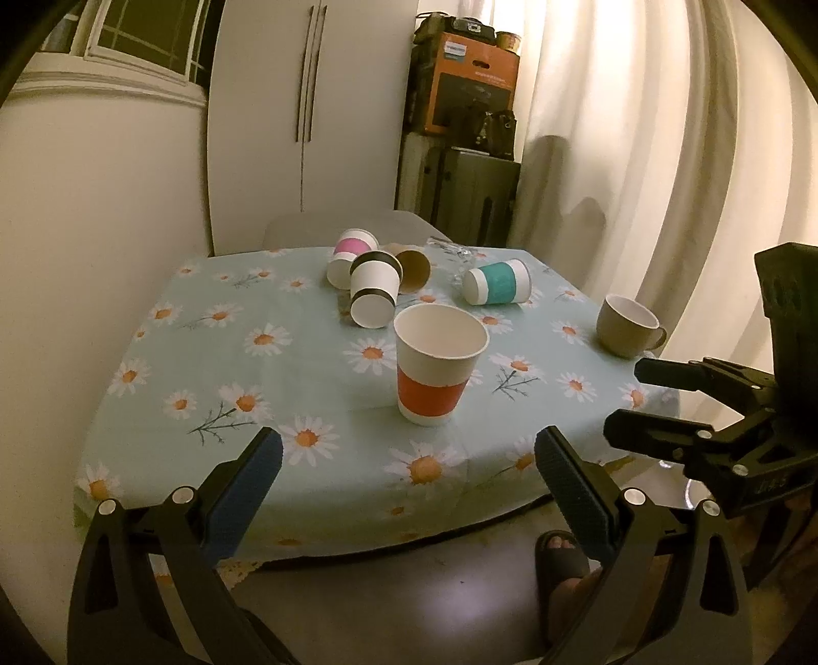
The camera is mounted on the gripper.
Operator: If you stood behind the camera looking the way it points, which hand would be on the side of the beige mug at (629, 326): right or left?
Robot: Right.
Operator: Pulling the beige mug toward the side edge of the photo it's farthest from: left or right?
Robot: Left.
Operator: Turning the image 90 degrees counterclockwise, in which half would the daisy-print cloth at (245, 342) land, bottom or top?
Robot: Bottom.
